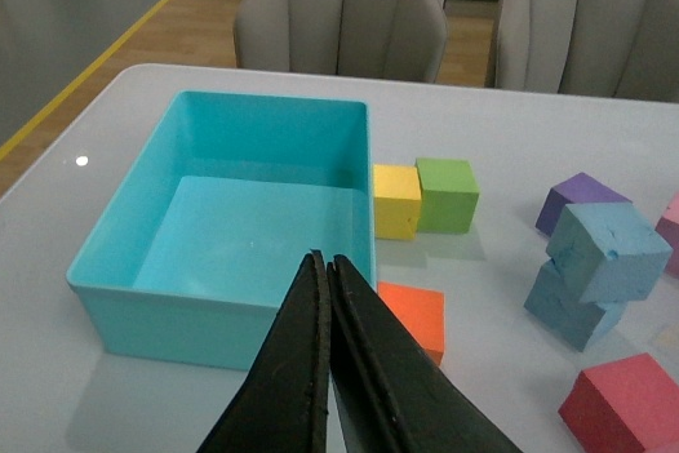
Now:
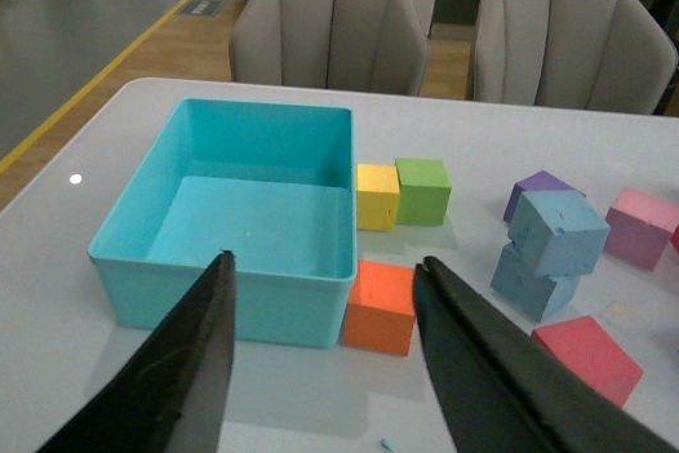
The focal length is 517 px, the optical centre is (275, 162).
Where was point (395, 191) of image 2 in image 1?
[417, 197]
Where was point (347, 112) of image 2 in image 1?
[362, 107]
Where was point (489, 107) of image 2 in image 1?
[517, 96]
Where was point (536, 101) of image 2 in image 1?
[561, 86]
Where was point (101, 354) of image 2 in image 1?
[86, 387]
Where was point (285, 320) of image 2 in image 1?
hidden
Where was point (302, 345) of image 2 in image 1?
hidden
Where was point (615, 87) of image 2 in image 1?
[652, 72]
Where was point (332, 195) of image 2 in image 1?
[345, 198]
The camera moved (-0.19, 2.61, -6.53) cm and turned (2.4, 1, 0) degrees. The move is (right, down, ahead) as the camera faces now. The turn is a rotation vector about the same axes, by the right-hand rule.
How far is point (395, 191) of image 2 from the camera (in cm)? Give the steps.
In image 1: (417, 197)
Lens distortion: small
Corrected for the turn = (417, 197) rotated by (-2.4, -1, 0) degrees = (408, 219)
Parallax in y = 219 - 191 = 28 px
Pixels from centre = 219 - 162 = 57 px
Depth = (focal length × move down - pixels from centre × move ahead) / parallax = (517 × 2.61 - 57 × (-6.53)) / 28 = (1349.37 - (-372.21)) / 28 = 1721.58 / 28 = 61.5 cm
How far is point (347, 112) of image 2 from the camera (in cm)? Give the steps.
In image 1: (362, 107)
Lens distortion: small
Corrected for the turn = (362, 107) rotated by (-2.4, -1, 0) degrees = (352, 129)
Parallax in y = 129 - 112 = 17 px
Pixels from centre = 129 - 162 = -33 px
Depth = (focal length × move down - pixels from centre × move ahead) / parallax = (517 × 2.61 - (-33) × (-6.53)) / 17 = (1349.37 - 215.49) / 17 = 1133.88 / 17 = 66.7 cm
